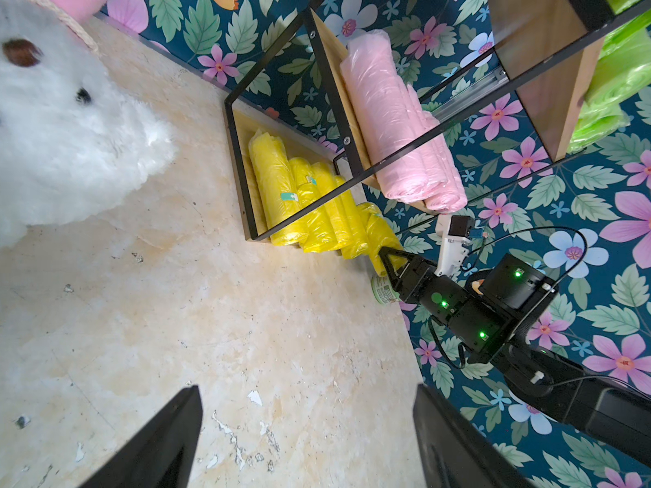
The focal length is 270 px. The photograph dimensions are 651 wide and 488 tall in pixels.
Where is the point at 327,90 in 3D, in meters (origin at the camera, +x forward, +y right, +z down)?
(0.288, 0.001, -0.151)

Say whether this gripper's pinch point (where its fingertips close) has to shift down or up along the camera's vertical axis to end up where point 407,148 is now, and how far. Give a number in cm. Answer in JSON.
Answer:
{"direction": "up", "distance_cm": 12.7}

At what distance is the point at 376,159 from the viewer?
0.270 m

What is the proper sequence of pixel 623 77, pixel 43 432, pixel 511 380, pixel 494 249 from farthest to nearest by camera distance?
pixel 494 249, pixel 511 380, pixel 623 77, pixel 43 432

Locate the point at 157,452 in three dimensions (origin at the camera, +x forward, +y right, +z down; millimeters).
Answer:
(69, -44, 51)

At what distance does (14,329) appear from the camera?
0.167 meters

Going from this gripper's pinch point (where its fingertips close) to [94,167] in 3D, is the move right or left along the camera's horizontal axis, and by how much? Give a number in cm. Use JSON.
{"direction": "left", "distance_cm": 14.2}

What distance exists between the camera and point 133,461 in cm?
6.2

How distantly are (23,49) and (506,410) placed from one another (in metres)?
0.844

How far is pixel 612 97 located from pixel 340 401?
16.65 inches

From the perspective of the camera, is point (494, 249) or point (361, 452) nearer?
point (361, 452)

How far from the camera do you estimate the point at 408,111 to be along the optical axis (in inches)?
11.15

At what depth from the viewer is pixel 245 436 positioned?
26.4 centimetres

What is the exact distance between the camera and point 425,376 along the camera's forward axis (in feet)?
2.327

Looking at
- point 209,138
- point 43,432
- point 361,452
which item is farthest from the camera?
point 361,452

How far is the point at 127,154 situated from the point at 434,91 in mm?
525

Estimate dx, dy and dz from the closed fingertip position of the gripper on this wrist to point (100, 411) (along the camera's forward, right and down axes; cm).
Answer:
(9.2, -15.7, 6.2)

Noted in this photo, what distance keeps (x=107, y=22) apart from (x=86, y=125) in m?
0.254

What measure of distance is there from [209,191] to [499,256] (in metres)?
0.624

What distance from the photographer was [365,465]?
38.5 centimetres

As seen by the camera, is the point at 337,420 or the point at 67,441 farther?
the point at 337,420

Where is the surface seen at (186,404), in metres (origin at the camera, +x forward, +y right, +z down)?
(0.085, -0.045, 0.048)

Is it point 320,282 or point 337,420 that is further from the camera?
point 320,282

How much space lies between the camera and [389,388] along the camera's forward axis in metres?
0.504

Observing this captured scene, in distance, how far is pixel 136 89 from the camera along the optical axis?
0.989 feet

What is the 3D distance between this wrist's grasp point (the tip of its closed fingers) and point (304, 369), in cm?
28.1

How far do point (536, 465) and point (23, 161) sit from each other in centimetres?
87.5
